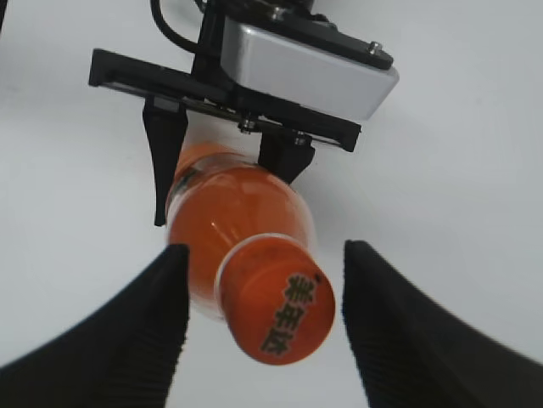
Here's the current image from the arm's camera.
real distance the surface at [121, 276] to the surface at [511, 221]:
360 mm
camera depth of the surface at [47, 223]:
314 mm
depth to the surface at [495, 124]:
392 mm
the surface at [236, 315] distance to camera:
105 mm
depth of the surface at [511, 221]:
406 mm
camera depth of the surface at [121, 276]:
330 mm
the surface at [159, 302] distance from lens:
91 mm
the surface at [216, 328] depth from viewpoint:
354 mm
